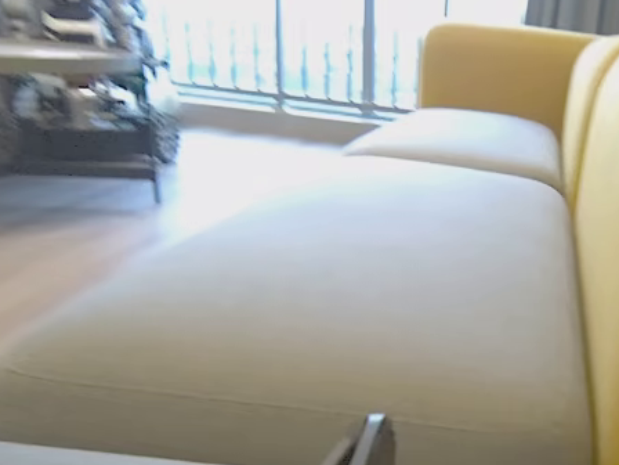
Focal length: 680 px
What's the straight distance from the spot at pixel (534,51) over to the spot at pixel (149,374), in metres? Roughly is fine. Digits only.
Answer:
2.4
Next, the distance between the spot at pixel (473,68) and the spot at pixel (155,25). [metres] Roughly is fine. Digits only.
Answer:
2.1
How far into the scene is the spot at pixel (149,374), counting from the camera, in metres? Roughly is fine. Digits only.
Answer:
0.7
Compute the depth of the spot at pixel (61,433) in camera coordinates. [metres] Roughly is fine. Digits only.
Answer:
0.7
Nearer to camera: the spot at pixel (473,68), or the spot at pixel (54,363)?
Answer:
spot at pixel (54,363)
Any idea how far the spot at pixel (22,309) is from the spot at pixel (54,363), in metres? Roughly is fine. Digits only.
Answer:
1.1
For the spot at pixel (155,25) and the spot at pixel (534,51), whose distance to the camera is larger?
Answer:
spot at pixel (155,25)
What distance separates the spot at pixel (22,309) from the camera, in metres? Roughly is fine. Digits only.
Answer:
1.7
